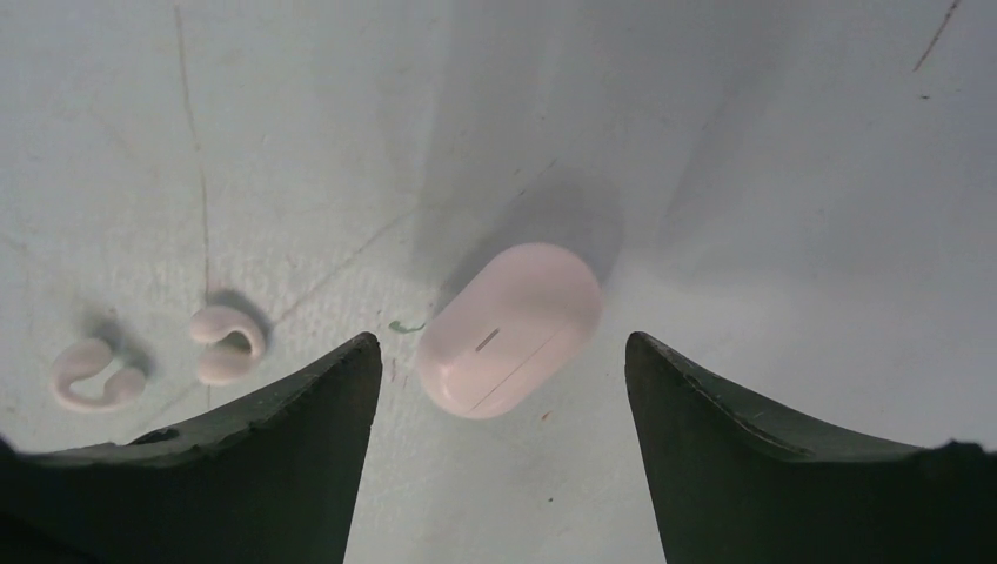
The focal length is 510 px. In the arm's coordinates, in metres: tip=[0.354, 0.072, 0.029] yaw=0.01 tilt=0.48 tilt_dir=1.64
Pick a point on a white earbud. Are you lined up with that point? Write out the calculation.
White earbud: pixel (226, 363)
Going straight down, the gripper lands at: (500, 340)
Error right in the picture ≈ -0.094 m
Error up in the picture ≈ -0.015 m
Picture right, in the arm's axes = (cos(yaw), sin(yaw)) = (cos(0.01), sin(0.01)) = (1.000, 0.010)
Picture up, in the arm's axes = (-sin(yaw), cos(yaw)) = (-0.010, 1.000)
Move = error right × picture right + error up × picture up = -0.094 × (1.000, 0.010) + (-0.015) × (-0.010, 1.000) = (-0.094, -0.016) m
Goal = tip + move = (0.354, 0.072) + (-0.094, -0.016) = (0.260, 0.056) m
Distance to move = √((-0.094)² + (-0.016)²) = 0.095 m
Lined up (within 0.02 m)? 0.095 ≥ 0.02, so no
